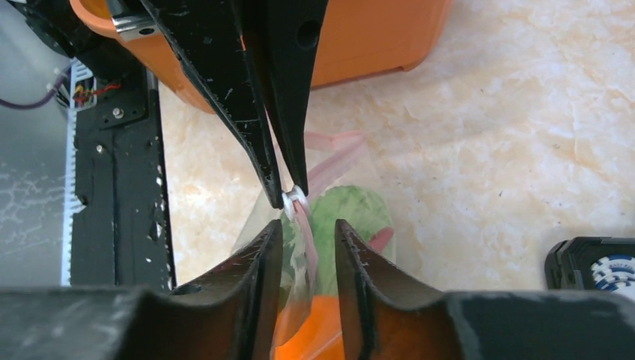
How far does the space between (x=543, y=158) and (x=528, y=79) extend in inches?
4.09

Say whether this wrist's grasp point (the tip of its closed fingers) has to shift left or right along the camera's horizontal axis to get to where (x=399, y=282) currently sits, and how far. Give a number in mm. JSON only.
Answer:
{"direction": "right", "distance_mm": 24}

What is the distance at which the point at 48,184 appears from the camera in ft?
1.355

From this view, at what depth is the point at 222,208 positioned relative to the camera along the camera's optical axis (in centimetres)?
37.5

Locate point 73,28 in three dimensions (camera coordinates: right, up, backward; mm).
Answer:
(-275, 173, -360)

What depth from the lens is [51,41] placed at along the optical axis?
0.370 m

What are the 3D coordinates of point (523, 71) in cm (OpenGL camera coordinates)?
(24.8, 13.3, -38.5)

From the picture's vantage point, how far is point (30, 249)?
38.3 cm

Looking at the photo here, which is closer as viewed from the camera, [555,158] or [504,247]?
[504,247]

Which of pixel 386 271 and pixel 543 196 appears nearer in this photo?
pixel 386 271

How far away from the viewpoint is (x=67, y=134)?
0.440 meters

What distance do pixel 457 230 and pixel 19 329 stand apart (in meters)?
0.347

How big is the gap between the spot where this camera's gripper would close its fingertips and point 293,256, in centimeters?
1.6

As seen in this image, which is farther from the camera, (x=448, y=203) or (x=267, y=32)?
(x=448, y=203)

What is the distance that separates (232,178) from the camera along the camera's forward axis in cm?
38.7

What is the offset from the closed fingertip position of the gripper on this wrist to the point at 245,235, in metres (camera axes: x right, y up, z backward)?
(-0.076, -0.039, -0.211)

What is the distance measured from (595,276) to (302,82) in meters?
0.293

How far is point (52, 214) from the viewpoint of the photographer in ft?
1.300

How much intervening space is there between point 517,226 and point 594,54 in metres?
0.241

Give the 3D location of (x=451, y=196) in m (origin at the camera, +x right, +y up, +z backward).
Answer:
(0.142, -0.015, -0.344)

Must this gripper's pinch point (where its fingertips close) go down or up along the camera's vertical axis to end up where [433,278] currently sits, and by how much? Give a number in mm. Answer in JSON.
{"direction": "down", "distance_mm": 74}

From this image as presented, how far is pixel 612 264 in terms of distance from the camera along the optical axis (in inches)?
10.08

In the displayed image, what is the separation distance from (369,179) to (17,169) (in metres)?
0.465

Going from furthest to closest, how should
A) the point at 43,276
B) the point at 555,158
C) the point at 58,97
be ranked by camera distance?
the point at 58,97, the point at 43,276, the point at 555,158

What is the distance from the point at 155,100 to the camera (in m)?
0.446

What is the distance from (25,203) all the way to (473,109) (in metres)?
0.566

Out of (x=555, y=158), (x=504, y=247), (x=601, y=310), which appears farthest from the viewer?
(x=555, y=158)
